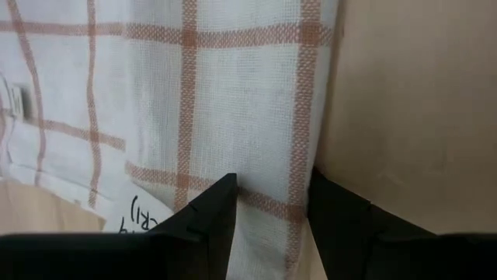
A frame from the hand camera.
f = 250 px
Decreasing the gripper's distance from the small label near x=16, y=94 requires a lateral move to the left.
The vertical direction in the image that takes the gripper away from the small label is down.
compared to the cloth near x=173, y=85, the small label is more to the left in this shot.
